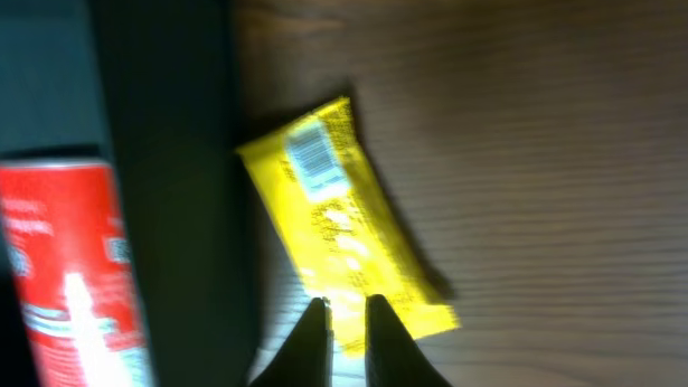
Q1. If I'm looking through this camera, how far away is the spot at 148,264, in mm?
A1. Close to 107 millimeters.

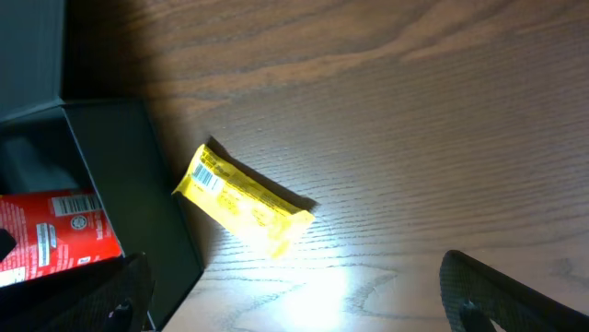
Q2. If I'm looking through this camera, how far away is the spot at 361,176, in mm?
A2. Close to 252 millimeters.

